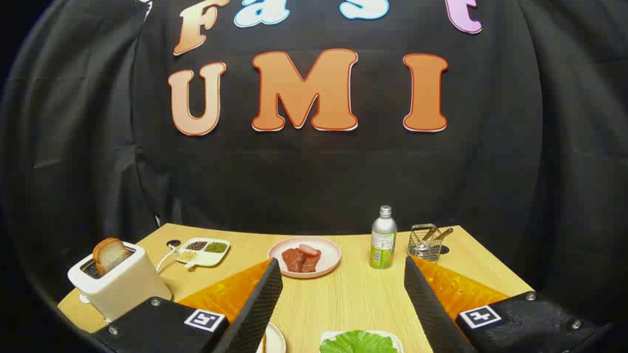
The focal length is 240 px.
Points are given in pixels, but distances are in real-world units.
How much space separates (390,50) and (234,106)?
60.9cm

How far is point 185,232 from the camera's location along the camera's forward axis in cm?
82.9

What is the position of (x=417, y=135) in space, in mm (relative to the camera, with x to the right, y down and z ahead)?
(348, -157, 753)

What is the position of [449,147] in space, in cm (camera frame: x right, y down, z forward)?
(47.1, -11.3, 74.2)

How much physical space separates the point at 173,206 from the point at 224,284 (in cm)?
113.2

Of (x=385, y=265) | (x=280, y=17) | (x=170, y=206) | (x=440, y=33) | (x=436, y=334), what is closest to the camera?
(x=436, y=334)

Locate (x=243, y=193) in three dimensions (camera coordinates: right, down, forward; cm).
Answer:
(-27.7, 7.6, 92.0)

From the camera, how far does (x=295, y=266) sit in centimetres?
58.4

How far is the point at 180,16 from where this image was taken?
2.543 ft

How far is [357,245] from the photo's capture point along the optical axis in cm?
73.8

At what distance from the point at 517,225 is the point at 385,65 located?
0.901 m

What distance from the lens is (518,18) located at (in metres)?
0.509

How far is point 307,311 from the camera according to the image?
17.49 inches

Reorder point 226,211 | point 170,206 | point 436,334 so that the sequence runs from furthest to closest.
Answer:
point 170,206 → point 226,211 → point 436,334

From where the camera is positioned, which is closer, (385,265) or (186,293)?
(186,293)

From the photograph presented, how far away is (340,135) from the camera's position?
79.7cm

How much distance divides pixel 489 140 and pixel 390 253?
604mm

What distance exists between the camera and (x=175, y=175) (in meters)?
0.972

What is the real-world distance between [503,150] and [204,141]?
1164 mm

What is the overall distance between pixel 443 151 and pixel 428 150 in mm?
57

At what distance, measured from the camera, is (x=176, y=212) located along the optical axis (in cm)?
104.7

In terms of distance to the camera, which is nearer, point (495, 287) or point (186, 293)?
point (495, 287)

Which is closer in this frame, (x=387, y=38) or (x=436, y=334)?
(x=436, y=334)
